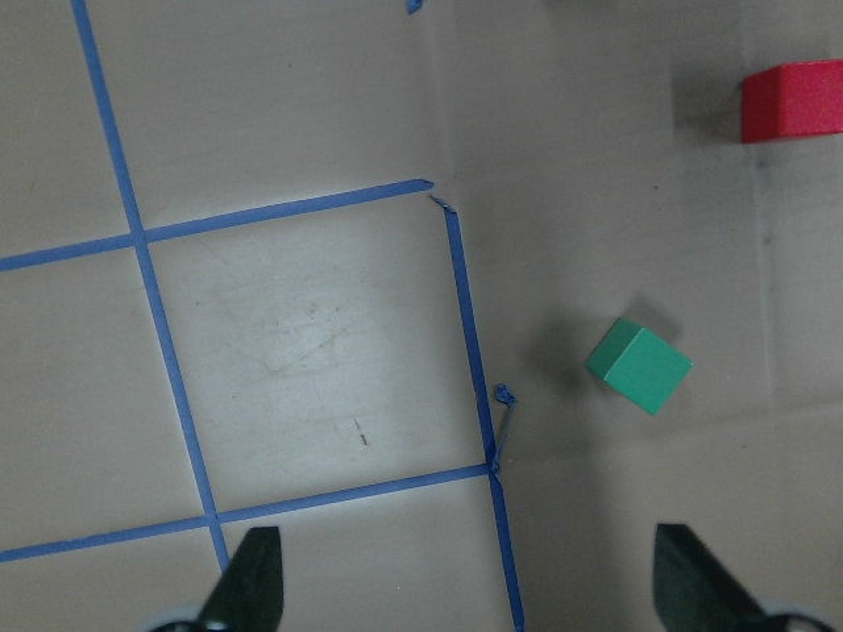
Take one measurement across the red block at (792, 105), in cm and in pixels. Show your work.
True size ≈ 4.9 cm
Edge pixels: (788, 63), (796, 136)
Size in pixels = √((796 − 788)² + (136 − 63)²) = 73 px
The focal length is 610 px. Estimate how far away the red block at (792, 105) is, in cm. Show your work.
Depth = focal length × true size ÷ size in pixels = 610 × 4.9 ÷ 73 = 40.9 cm
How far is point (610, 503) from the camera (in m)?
0.517
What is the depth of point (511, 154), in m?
0.466
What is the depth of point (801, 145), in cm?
47.1
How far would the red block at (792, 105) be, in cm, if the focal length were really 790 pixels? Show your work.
Depth = focal length × true size ÷ size in pixels = 790 × 4.9 ÷ 73 = 53.0 cm
